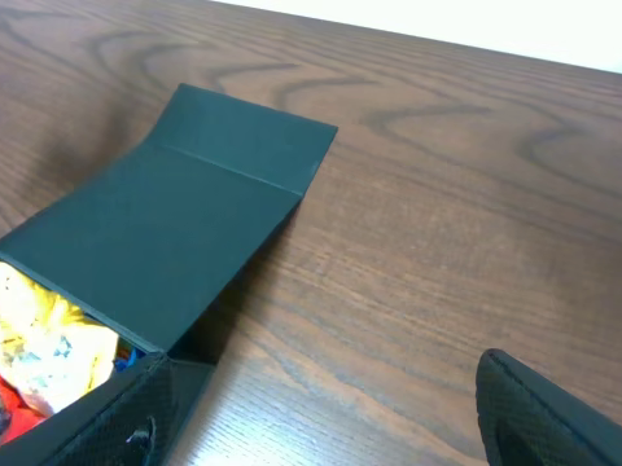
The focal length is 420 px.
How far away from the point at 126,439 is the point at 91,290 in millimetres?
279

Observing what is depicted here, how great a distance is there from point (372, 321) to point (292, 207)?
123mm

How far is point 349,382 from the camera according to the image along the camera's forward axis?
0.325 m

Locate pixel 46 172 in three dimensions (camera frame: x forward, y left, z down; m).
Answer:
(0.484, 0.303, -0.069)

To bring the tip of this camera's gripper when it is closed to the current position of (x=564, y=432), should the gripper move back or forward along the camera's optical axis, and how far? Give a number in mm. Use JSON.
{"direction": "back", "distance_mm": 34}

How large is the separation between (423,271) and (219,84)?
30.0 cm

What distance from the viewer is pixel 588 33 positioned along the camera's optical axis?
34.7 cm

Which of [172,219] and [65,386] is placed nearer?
[65,386]

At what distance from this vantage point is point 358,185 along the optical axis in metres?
0.379

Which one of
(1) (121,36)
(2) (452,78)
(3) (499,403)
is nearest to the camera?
(3) (499,403)

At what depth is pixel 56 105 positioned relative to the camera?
0.520 m

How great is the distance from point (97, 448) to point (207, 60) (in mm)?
479

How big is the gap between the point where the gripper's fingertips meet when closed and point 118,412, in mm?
41

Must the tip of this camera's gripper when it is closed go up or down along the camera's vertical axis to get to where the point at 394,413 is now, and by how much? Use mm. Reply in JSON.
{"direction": "down", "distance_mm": 99}

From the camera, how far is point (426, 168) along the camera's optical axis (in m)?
0.369

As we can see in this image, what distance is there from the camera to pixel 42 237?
36.4cm

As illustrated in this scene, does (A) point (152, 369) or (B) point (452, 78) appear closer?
(A) point (152, 369)

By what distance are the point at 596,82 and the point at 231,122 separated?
342 millimetres

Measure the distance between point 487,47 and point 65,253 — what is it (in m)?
0.423

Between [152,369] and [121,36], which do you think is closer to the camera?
[152,369]

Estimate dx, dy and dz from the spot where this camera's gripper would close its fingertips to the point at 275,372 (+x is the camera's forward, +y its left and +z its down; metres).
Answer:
(0.247, 0.030, 0.079)

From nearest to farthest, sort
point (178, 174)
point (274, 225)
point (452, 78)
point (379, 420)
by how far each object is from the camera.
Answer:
point (379, 420)
point (274, 225)
point (452, 78)
point (178, 174)

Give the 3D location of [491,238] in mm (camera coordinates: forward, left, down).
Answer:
(334, -145, 5)

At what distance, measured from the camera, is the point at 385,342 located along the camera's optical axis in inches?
12.92

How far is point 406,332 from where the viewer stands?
327mm

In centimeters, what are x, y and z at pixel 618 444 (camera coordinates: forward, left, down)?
(5.8, -4.4, 3.0)

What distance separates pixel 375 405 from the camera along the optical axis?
31.5cm
